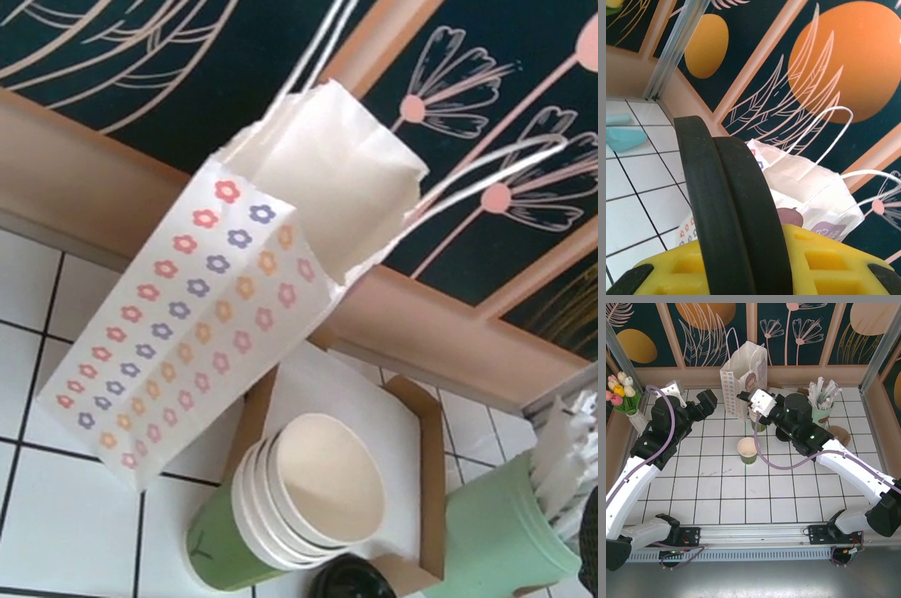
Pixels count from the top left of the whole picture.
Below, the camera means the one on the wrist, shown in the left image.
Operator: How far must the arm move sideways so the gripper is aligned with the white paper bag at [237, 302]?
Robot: About 2.8 centimeters to the left.
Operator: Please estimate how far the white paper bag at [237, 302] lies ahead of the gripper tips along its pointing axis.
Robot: 25.6 centimeters ahead.
